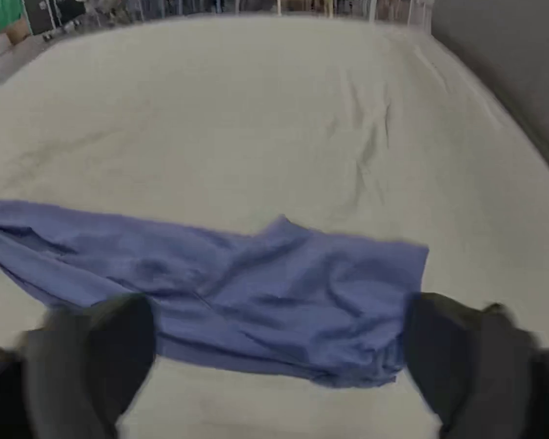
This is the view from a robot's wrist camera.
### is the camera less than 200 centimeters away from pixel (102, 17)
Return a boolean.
False

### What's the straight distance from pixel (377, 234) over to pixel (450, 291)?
11.7 centimeters

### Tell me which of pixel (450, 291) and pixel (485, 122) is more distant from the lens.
Pixel (485, 122)

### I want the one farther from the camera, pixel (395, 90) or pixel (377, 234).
Pixel (395, 90)

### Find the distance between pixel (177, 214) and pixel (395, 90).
53.7 centimeters

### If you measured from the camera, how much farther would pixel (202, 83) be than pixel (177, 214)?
21.9 centimeters

